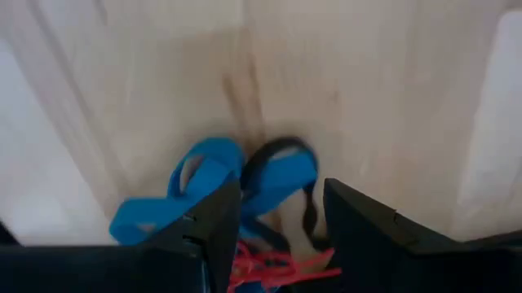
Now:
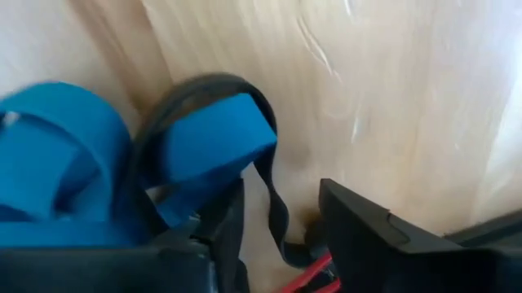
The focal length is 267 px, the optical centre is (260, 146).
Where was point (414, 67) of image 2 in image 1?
[400, 137]
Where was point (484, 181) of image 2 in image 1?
[456, 210]
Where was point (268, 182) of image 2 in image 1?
[308, 195]
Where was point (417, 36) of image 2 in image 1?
[400, 121]
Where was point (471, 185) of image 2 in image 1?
[445, 212]
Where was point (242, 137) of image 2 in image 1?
[302, 171]
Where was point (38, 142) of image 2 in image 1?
[211, 166]
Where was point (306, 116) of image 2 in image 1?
[334, 160]
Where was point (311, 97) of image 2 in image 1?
[337, 150]
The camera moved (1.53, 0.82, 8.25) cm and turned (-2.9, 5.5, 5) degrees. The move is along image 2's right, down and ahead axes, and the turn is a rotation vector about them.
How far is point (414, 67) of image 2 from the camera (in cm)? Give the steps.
Match in image 1: (400, 137)
Lens distortion: small
Without the rotation = (400, 137) rotated by (2.9, -5.5, -5) degrees = (367, 114)
Parallax in x = 367 - 414 = -47 px
Pixels from centre = 367 - 260 = 107 px
Depth = (focal length * move right - pixels from centre * move ahead) / parallax = (267 * 1.53 - 107 * 8.25) / (-47) = (408.51 - 882.75) / (-47) = -474.24 / (-47) = 10.1 cm
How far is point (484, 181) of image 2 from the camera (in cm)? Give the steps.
Match in image 1: (456, 210)
Lens distortion: small
Without the rotation = (456, 210) rotated by (2.9, -5.5, -5) degrees = (421, 177)
Parallax in x = 421 - 484 = -63 px
Pixels from centre = 421 - 260 = 161 px
Depth = (focal length * move right - pixels from centre * move ahead) / parallax = (267 * 1.53 - 161 * 8.25) / (-63) = (408.51 - 1328.25) / (-63) = -919.74 / (-63) = 14.6 cm
